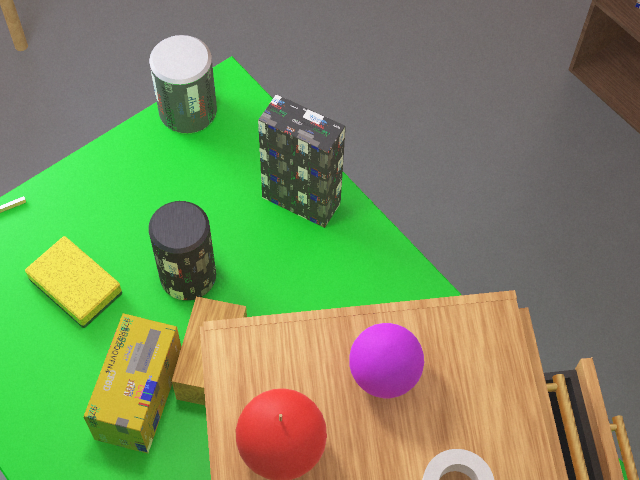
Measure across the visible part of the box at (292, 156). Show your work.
Physical size ≈ 11.0 cm
Edges: (259, 141), (341, 180)
Size in pixels = √((341 - 259)² + (180 - 141)²) = 91 px
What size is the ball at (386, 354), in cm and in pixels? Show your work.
Physical size ≈ 6.0 cm
Edges: (386, 323), (386, 397)
Size in pixels = 397 - 323 = 74 px
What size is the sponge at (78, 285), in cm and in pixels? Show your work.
Physical size ≈ 9.8 cm
Edges: (43, 254), (104, 308)
Size in pixels = √((104 - 43)² + (308 - 254)²) = 81 px
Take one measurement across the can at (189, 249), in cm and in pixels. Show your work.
Physical size ≈ 6.4 cm
Edges: (154, 254), (212, 246)
Size in pixels = √((212 - 154)² + (254 - 246)²) = 59 px
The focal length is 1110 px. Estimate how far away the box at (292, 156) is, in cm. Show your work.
Distance from the camera = focal length · physical size / size in pixels = 1110 · 11.0 / 91 = 134.2 cm
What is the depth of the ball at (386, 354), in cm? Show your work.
Distance from the camera = focal length · physical size / size in pixels = 1110 · 6.0 / 74 = 90.0 cm
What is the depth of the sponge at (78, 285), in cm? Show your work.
Distance from the camera = focal length · physical size / size in pixels = 1110 · 9.8 / 81 = 134.3 cm
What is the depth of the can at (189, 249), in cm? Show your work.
Distance from the camera = focal length · physical size / size in pixels = 1110 · 6.4 / 59 = 120.4 cm
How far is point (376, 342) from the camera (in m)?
0.90
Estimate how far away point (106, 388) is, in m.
1.16
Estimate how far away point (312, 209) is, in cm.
132.1
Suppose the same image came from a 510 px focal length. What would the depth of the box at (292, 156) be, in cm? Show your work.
Distance from the camera = focal length · physical size / size in pixels = 510 · 11.0 / 91 = 61.6 cm
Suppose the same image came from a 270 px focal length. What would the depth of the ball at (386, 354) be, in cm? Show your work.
Distance from the camera = focal length · physical size / size in pixels = 270 · 6.0 / 74 = 21.9 cm
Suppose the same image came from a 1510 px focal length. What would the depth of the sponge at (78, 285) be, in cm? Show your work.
Distance from the camera = focal length · physical size / size in pixels = 1510 · 9.8 / 81 = 182.7 cm
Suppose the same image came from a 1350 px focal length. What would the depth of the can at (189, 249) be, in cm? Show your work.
Distance from the camera = focal length · physical size / size in pixels = 1350 · 6.4 / 59 = 146.4 cm
